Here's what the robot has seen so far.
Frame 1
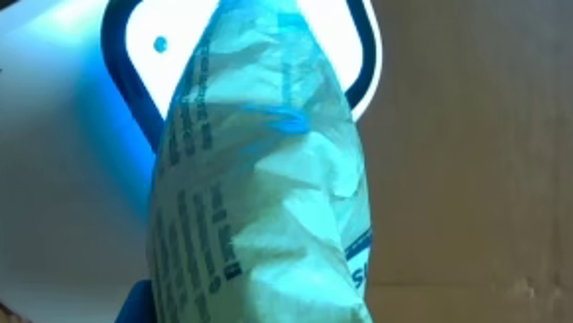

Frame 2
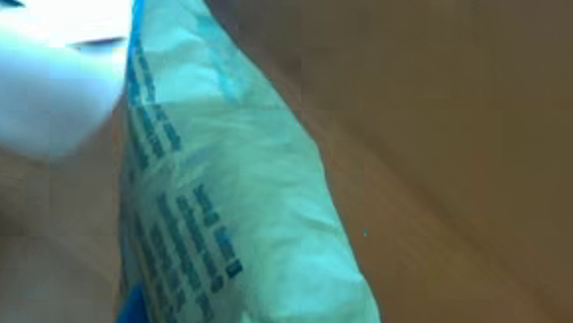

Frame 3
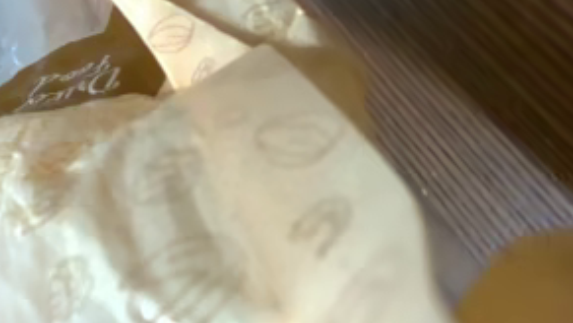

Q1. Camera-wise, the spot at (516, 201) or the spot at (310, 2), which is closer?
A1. The spot at (516, 201) sits closer.

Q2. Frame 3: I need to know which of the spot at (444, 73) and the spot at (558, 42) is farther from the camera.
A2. I think the spot at (444, 73).

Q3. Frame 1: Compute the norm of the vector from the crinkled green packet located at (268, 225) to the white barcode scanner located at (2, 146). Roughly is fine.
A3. Close to 9 cm.

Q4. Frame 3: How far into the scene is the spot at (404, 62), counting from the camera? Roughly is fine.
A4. The camera is 20 cm from the spot at (404, 62).

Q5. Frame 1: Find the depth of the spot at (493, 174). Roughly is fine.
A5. Close to 25 cm.

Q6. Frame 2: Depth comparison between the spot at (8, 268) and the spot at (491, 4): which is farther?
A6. The more distant is the spot at (491, 4).

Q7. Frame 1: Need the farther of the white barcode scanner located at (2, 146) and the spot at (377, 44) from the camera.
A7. The farther one is the spot at (377, 44).

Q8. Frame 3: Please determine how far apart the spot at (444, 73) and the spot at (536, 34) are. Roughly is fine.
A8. Around 3 cm, point to point.

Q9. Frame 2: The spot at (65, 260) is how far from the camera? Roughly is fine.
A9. Approximately 27 cm.

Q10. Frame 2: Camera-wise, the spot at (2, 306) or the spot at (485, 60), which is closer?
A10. The spot at (2, 306), by the look of it.

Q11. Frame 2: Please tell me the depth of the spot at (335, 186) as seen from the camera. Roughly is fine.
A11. That's 36 cm.

